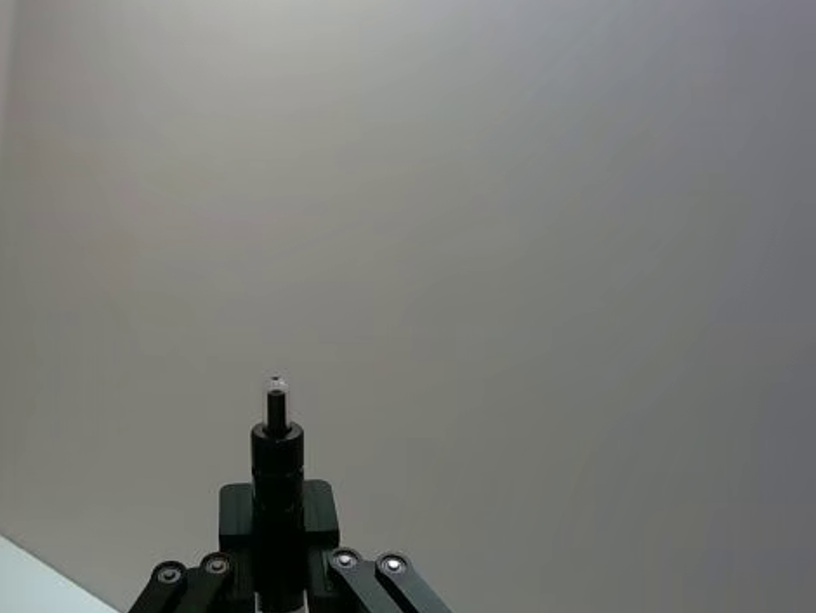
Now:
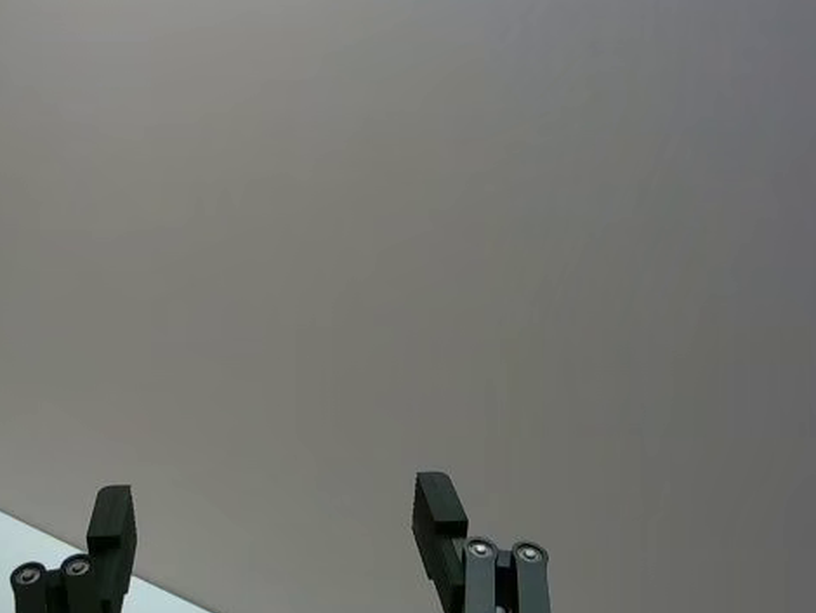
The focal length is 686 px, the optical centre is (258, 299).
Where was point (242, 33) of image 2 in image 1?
[326, 216]
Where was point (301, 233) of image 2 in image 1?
[373, 386]
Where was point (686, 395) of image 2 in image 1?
[715, 563]
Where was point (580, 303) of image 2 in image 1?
[615, 469]
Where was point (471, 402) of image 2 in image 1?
[520, 549]
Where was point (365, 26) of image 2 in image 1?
[427, 218]
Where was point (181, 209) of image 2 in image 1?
[273, 357]
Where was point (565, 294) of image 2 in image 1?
[601, 460]
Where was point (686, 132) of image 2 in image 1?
[702, 328]
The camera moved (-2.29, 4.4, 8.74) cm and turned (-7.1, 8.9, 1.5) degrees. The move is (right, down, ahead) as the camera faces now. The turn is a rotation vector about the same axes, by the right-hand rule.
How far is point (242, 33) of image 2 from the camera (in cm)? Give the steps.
Match in image 1: (326, 216)
Lens distortion: small
Corrected for the turn = (326, 216) rotated by (7.1, -8.9, -1.5) degrees = (216, 128)
Disparity in y = 128 - 33 = 95 px
Pixels from centre = 128 - 299 = -171 px
Depth = (focal length * move down - pixels from centre * move ahead) / disparity = (686 * 4.4 - (-171) * 8.74) / 95 = (3018.4 - (-1494.54)) / 95 = 4512.94 / 95 = 47.5 cm
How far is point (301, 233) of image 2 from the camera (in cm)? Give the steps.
Match in image 1: (373, 386)
Lens distortion: small
Corrected for the turn = (373, 386) rotated by (7.1, -8.9, -1.5) degrees = (266, 298)
Disparity in y = 298 - 233 = 65 px
Pixels from centre = 298 - 299 = -1 px
Depth = (focal length * move down - pixels from centre * move ahead) / disparity = (686 * 4.4 - (-1) * 8.74) / 65 = (3018.4 - (-8.74)) / 65 = 3027.14 / 65 = 46.6 cm
